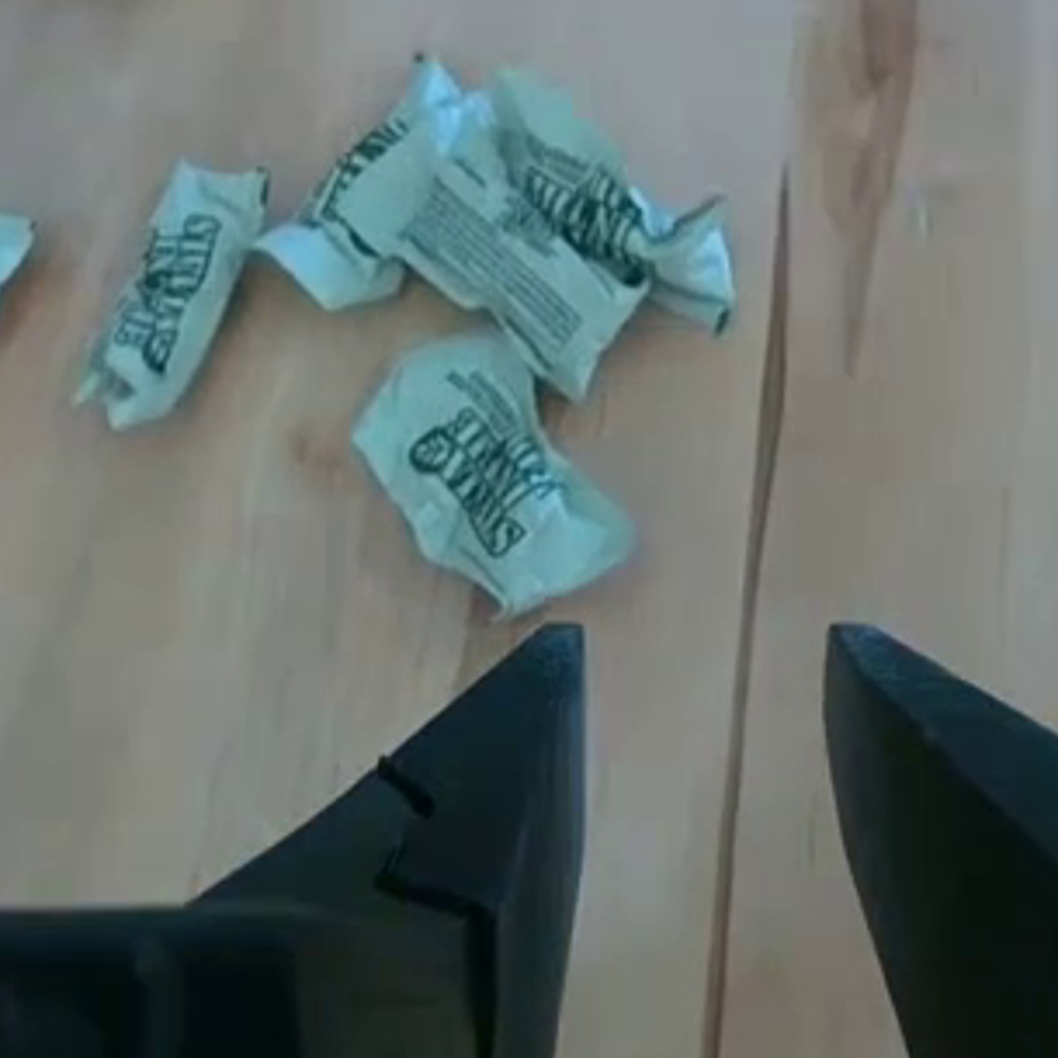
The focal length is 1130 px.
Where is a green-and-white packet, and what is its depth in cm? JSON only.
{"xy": [147, 359], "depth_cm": 19.3}
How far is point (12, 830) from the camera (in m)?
0.176
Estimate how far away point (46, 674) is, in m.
0.185
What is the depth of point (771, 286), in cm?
19.7
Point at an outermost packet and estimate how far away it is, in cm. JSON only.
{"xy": [338, 268], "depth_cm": 19.6}
